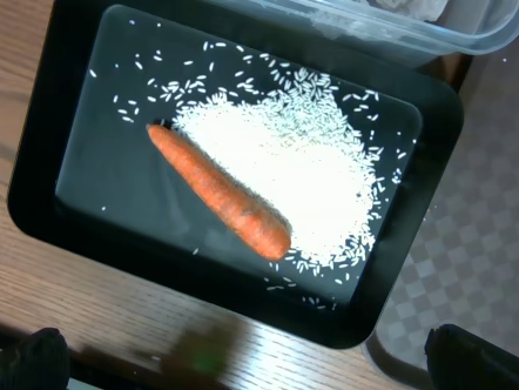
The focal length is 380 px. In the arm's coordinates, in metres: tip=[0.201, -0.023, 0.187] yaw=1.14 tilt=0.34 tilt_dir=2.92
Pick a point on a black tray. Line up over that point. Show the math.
Black tray: pixel (96, 194)
Where the gripper would land: (261, 230)
Offset right in the picture ≈ -0.131 m
Offset up in the picture ≈ 0.021 m
Picture right, in the arm's axes = (cos(yaw), sin(yaw)) = (cos(1.14), sin(1.14)) = (0.418, 0.909)
Picture up, in the arm's axes = (-sin(yaw), cos(yaw)) = (-0.909, 0.418)
Move = offset right × picture right + offset up × picture up = -0.131 × (0.418, 0.909) + 0.021 × (-0.909, 0.418) = (-0.074, -0.110) m
Target = tip + move = (0.201, -0.023) + (-0.074, -0.110) = (0.127, -0.133) m
Distance to move = √((-0.074)² + (-0.110)²) = 0.133 m
Lined up before the move (within 0.02 m)? 0.133 ≥ 0.02, so no
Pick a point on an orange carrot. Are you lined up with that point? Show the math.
Orange carrot: pixel (248, 217)
Where the gripper would land: (261, 230)
Offset right in the picture ≈ -0.010 m
Offset up in the picture ≈ 0.009 m
Picture right, in the arm's axes = (cos(yaw), sin(yaw)) = (cos(1.14), sin(1.14)) = (0.418, 0.909)
Picture up, in the arm's axes = (-sin(yaw), cos(yaw)) = (-0.909, 0.418)
Move = offset right × picture right + offset up × picture up = -0.010 × (0.418, 0.909) + 0.009 × (-0.909, 0.418) = (-0.012, -0.005) m
Target = tip + move = (0.201, -0.023) + (-0.012, -0.005) = (0.189, -0.028) m
Distance to move = √((-0.012)² + (-0.005)²) = 0.013 m
Lined up (within 0.02 m)? 0.013 < 0.02, so yes
